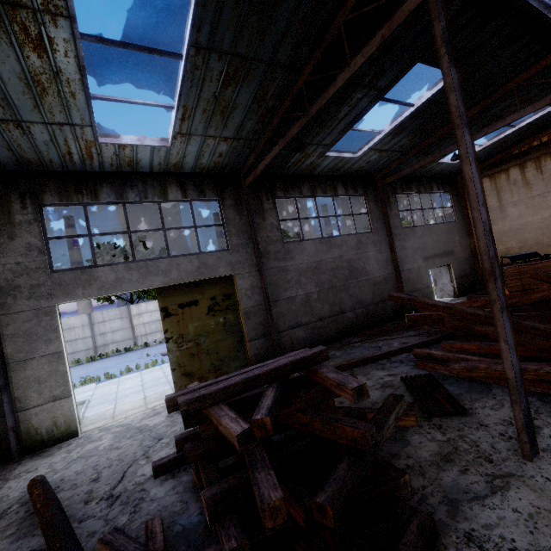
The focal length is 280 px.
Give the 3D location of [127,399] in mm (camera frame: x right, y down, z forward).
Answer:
(-5766, 4824, 10758)

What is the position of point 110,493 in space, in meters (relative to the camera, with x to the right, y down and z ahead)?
(-3.10, 4.10, 5.18)

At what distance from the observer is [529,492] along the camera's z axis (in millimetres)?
3572

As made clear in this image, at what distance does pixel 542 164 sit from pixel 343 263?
1283 centimetres

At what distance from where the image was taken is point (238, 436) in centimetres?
331

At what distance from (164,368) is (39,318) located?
7629 mm

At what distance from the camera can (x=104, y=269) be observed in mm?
8703

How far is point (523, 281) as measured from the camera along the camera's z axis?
10766 millimetres

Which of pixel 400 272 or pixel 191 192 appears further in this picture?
pixel 400 272

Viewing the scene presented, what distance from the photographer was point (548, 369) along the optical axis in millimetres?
5395

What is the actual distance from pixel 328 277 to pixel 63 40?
431 inches

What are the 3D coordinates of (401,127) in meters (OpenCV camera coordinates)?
(4.98, -5.83, 10.88)

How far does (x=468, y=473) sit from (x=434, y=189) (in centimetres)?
1744

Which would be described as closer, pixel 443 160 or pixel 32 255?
pixel 32 255

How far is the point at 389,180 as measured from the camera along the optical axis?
47.2ft

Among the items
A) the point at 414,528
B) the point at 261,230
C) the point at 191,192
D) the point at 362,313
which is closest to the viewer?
the point at 414,528

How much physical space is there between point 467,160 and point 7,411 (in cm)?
1154

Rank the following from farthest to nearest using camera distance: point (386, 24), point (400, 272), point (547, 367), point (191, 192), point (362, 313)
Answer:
point (400, 272) > point (362, 313) > point (191, 192) > point (547, 367) > point (386, 24)

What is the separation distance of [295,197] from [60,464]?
1170cm

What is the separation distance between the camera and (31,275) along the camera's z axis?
786cm

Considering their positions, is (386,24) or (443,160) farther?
(443,160)

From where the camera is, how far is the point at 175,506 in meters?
4.54

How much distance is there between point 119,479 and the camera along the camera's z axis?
555 centimetres
